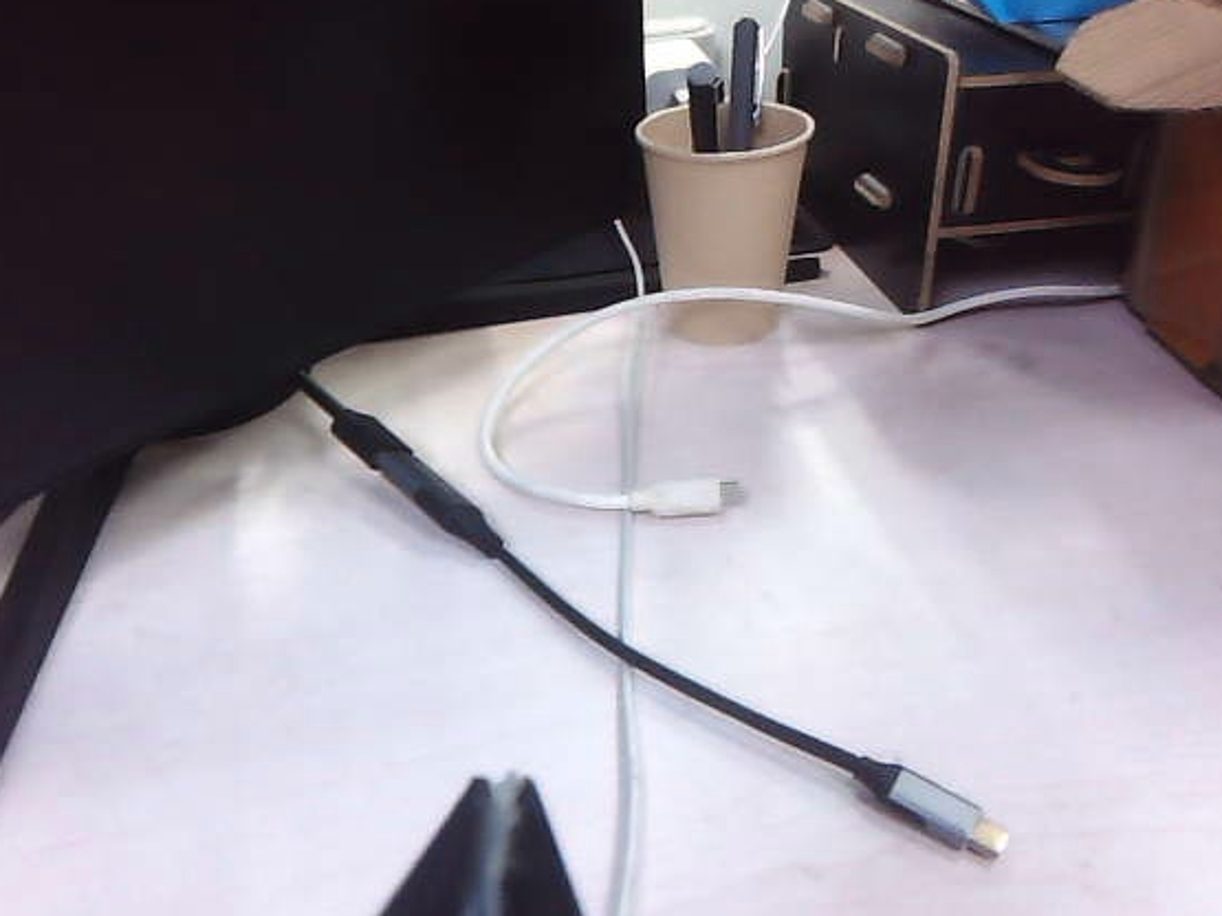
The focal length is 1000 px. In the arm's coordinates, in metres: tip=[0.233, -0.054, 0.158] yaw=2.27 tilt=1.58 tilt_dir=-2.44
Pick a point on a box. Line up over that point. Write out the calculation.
Box: at (965, 172)
Spot straight below the gripper: below the image
Offset right in the image ~ 0.154 m
Offset up in the image ~ 0.357 m
Image right, in the arm's axes = (cos(yaw), sin(yaw)) = (cos(2.27), sin(2.27)) = (-0.644, 0.765)
Image up, in the arm's axes = (-sin(yaw), cos(yaw)) = (-0.765, -0.644)
Move = offset right * image right + offset up * image up = 0.154 * (-0.644, 0.765) + 0.357 * (-0.765, -0.644) = (-0.372, -0.112) m
New position = tip + move = (0.233, -0.054) + (-0.372, -0.112) = (-0.139, -0.166) m
Distance to move = sqrt((-0.372)**2 + (-0.112)**2) = 0.388 m
Lined up before moving (within 0.02 m)? 0.388 >= 0.02, so no
